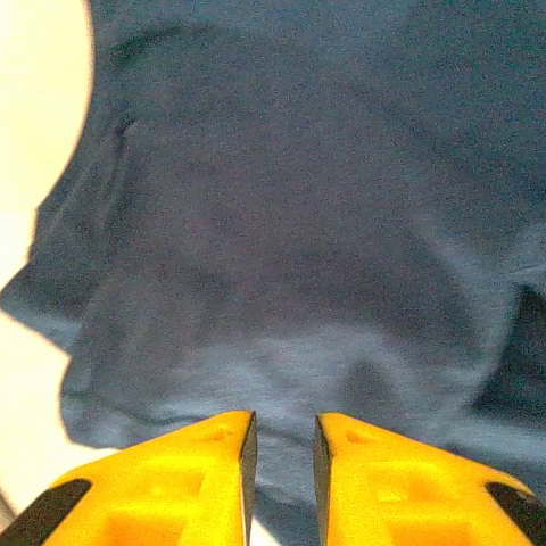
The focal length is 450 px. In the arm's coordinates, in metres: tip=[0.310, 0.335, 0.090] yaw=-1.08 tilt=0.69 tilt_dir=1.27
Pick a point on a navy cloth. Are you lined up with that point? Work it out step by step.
Navy cloth: pixel (366, 209)
Where the gripper would land if lowered vertically: (372, 380)
Offset right in the image: about -0.003 m
Offset up in the image: about 0.055 m
Image right, in the arm's axes = (cos(yaw), sin(yaw)) = (cos(-1.08), sin(-1.08)) = (0.471, -0.882)
Image up, in the arm's axes = (-sin(yaw), cos(yaw)) = (0.882, 0.471)
Move = offset right * image right + offset up * image up = -0.003 * (0.471, -0.882) + 0.055 * (0.882, 0.471) = (0.047, 0.029) m
Target = tip + move = (0.310, 0.335) + (0.047, 0.029) = (0.357, 0.364) m
Length of the move = sqrt(0.047^2 + 0.029^2) = 0.055 m
Lined up (within 0.02 m)? 0.055 >= 0.02, so no
